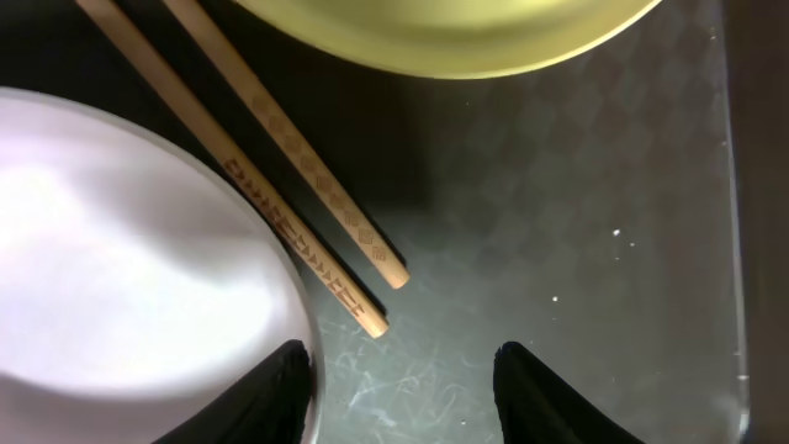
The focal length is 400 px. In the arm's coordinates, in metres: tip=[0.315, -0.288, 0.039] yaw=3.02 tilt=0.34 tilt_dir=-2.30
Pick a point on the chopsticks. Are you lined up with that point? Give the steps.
Chopsticks: pixel (284, 225)
Where the gripper would land: (372, 304)
Error right in the picture ≈ -0.027 m
Error up in the picture ≈ 0.027 m
Picture right, in the arm's axes = (cos(yaw), sin(yaw)) = (cos(3.02), sin(3.02)) = (-0.993, 0.121)
Picture up, in the arm's axes = (-sin(yaw), cos(yaw)) = (-0.121, -0.993)
Move = error right × picture right + error up × picture up = -0.027 × (-0.993, 0.121) + 0.027 × (-0.121, -0.993) = (0.024, -0.030) m
Target = tip + move = (0.315, -0.288) + (0.024, -0.030) = (0.339, -0.318) m
Distance to move = √(0.024² + (-0.030)²) = 0.038 m
Lined up (within 0.02 m)? 0.038 ≥ 0.02, so no
